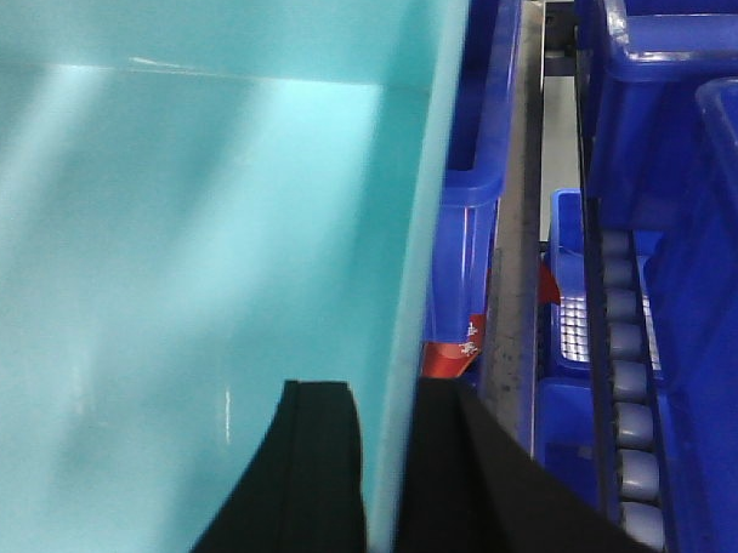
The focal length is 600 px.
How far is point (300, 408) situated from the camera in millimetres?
102

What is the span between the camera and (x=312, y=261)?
0.217 metres

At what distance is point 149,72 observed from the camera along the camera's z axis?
0.238 metres

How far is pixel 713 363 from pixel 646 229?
7.43 inches

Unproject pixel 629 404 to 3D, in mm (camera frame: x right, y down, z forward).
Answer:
(187, 92, 438)

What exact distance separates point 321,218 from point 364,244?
18mm

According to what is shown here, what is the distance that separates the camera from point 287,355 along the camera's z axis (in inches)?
8.62

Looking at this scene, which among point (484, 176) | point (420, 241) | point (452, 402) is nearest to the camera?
point (452, 402)

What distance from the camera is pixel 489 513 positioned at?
3.02 inches

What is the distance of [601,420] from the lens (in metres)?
0.436

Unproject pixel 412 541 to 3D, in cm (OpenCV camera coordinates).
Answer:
(0.6, 3.4, 7.9)

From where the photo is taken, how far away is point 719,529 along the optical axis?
345 millimetres

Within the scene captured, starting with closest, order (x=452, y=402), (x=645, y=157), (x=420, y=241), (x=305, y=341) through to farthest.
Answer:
(x=452, y=402)
(x=420, y=241)
(x=305, y=341)
(x=645, y=157)

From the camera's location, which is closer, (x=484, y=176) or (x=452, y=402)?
(x=452, y=402)

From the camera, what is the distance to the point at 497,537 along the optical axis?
72mm

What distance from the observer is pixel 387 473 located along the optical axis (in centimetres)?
8.9

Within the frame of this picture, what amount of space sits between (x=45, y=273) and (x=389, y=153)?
0.134 metres

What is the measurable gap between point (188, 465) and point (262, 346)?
49mm

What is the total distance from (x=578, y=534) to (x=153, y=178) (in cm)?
19.4

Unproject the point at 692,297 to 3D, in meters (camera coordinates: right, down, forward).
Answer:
(0.222, 0.014, 0.416)

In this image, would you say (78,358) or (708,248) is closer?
(78,358)

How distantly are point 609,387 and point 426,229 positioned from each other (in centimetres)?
36.3

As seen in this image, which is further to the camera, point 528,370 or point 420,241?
point 528,370
